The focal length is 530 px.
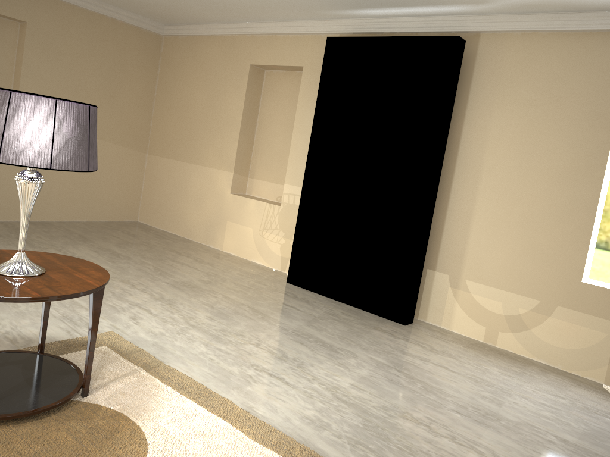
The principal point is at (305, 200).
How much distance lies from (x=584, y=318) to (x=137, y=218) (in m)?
4.90

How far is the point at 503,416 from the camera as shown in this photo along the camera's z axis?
2.66 meters

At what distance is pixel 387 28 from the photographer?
4360 millimetres

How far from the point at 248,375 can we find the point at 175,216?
11.9 feet

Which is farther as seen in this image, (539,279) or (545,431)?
(539,279)

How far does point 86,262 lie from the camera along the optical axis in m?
2.34

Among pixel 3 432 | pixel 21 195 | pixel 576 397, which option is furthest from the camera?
pixel 576 397

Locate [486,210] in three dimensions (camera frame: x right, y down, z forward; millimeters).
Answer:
(1327, 74, 3860)

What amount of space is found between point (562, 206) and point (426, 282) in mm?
1143

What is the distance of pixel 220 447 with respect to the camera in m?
1.96

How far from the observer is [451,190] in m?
4.02

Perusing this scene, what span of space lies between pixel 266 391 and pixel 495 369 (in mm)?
1617

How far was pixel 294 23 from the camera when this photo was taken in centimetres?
496

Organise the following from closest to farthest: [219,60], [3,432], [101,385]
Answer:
[3,432] < [101,385] < [219,60]

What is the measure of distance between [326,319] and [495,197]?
1.51 meters

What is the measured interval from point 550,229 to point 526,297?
505 millimetres

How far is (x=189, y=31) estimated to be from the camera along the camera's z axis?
5.89 meters

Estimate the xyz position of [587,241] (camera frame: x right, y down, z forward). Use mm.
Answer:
(1849, 273, 3450)

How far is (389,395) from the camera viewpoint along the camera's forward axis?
2.68 metres

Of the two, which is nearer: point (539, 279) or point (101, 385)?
point (101, 385)

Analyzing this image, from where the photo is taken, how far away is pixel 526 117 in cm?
371

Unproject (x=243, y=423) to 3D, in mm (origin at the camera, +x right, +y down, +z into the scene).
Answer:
(-249, 911, 2152)
